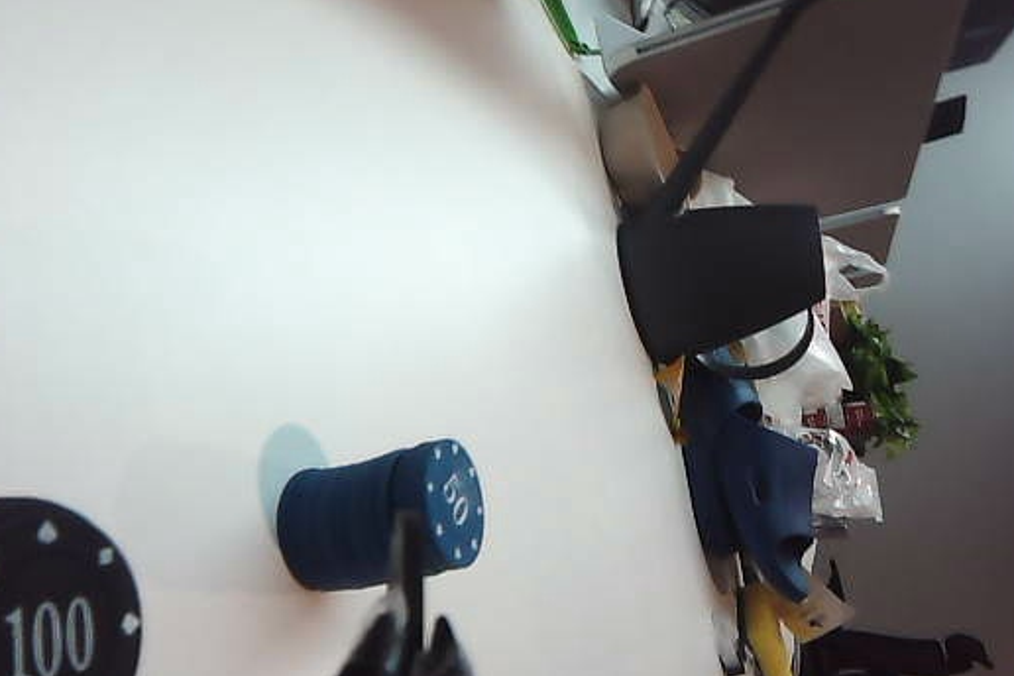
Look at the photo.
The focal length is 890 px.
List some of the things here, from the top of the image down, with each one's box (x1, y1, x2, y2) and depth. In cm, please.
green potted plant: [839, 303, 920, 458]; 178.4 cm
blue cloth: [680, 366, 817, 601]; 84.6 cm
clear plastic bag: [796, 428, 882, 523]; 114.1 cm
blue poker chip stack: [277, 438, 485, 590]; 26.6 cm

